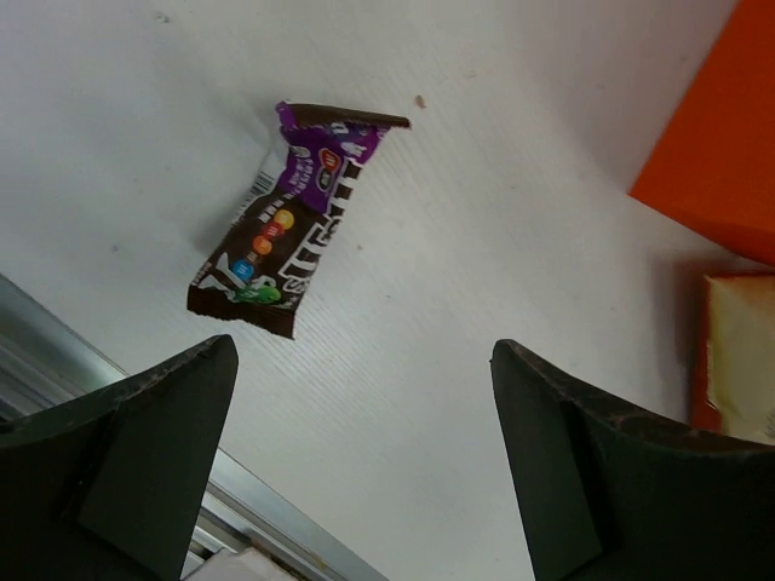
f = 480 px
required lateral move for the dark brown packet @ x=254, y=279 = Left
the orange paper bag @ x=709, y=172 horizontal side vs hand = Right
